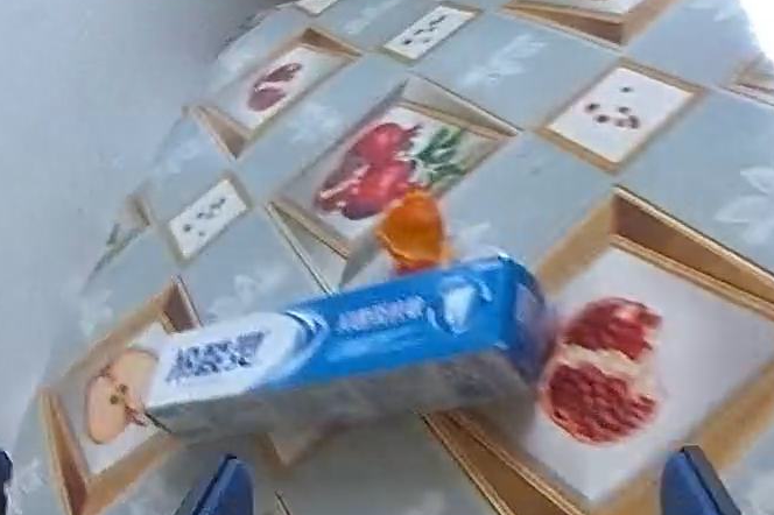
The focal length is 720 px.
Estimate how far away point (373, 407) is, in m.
0.292
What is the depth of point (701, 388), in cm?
24.1
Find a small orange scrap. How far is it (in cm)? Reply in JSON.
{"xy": [413, 237], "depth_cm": 33.9}
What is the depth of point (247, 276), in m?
0.418
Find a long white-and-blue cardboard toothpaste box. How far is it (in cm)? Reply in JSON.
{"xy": [451, 336], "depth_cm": 26.5}
